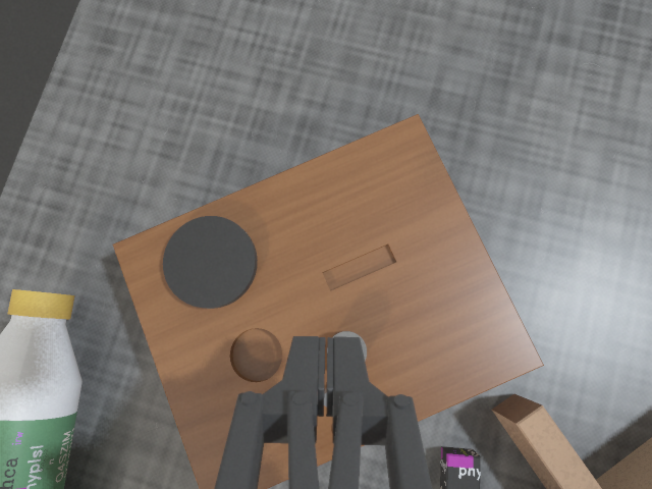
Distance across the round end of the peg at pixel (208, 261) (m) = 0.046
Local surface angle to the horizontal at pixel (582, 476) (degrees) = 0
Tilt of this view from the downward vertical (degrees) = 10
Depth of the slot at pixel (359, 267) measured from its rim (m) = 0.003
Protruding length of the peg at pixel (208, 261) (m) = 0.007
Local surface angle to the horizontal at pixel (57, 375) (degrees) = 67
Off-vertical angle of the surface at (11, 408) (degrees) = 67
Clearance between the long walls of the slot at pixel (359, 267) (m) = 0.010
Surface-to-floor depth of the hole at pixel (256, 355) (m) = 0.006
